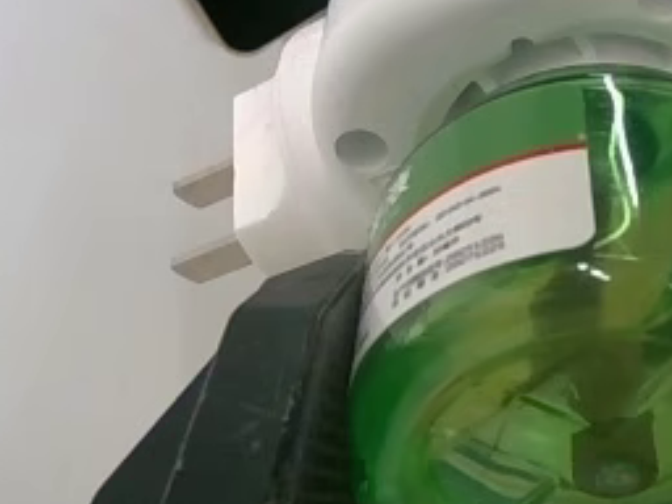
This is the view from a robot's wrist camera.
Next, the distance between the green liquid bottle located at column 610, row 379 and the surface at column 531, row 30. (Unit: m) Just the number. 0.037
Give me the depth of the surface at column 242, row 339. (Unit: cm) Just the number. 8.1
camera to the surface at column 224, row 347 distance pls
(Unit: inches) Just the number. 3.2
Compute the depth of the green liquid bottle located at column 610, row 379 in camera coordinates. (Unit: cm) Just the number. 7.1
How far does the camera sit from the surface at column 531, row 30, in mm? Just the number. 93
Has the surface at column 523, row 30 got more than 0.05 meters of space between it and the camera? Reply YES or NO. YES
